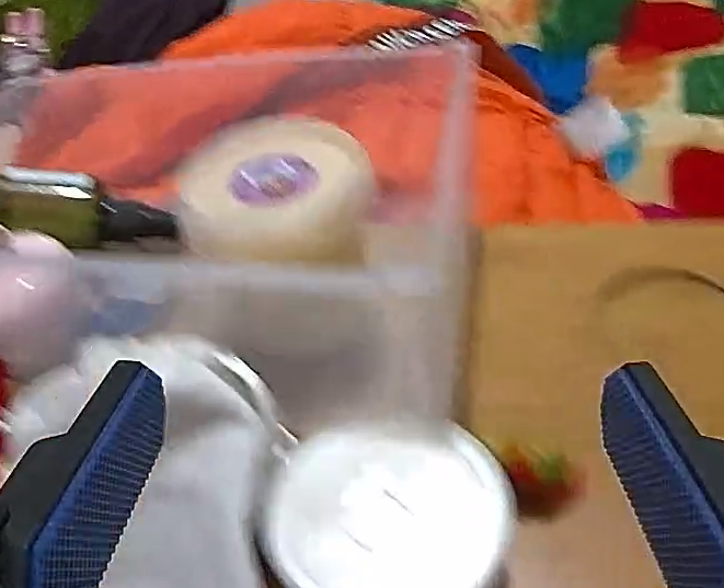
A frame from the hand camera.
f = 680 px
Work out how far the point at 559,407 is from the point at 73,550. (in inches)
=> I'd say 6.9 in.
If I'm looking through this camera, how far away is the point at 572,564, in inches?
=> Maybe 6.9 in.
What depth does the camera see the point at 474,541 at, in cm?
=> It's roughly 15.4 cm from the lens.
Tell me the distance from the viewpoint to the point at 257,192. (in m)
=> Around 0.214 m.
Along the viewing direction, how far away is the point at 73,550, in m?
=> Roughly 0.076 m from the viewpoint.
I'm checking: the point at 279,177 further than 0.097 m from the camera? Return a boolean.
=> true
